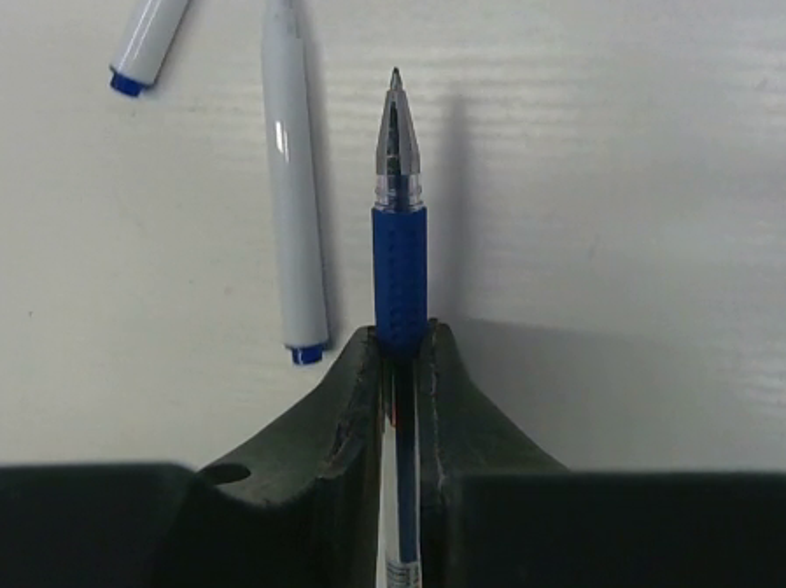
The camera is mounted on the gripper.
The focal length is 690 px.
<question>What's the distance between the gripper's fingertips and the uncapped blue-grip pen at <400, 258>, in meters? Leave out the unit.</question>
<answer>0.028</answer>
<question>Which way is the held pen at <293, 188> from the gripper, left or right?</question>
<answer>left</answer>
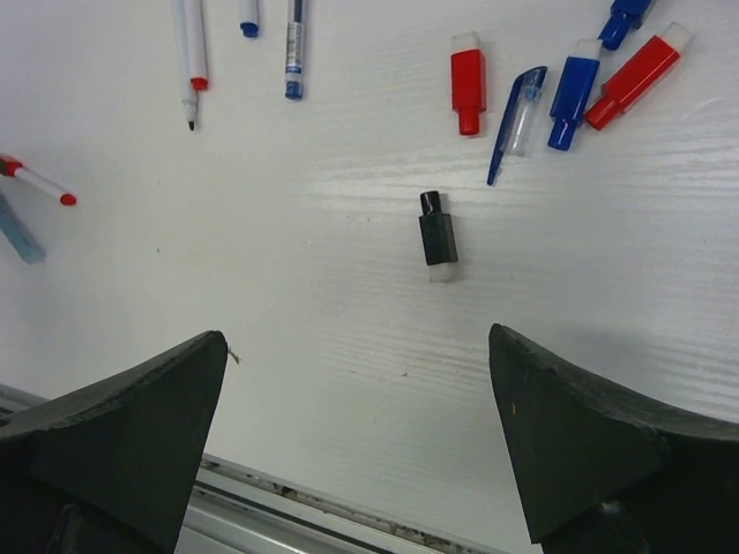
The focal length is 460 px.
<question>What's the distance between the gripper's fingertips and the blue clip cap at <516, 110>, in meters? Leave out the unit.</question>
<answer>0.120</answer>
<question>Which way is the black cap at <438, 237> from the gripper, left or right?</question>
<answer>right</answer>
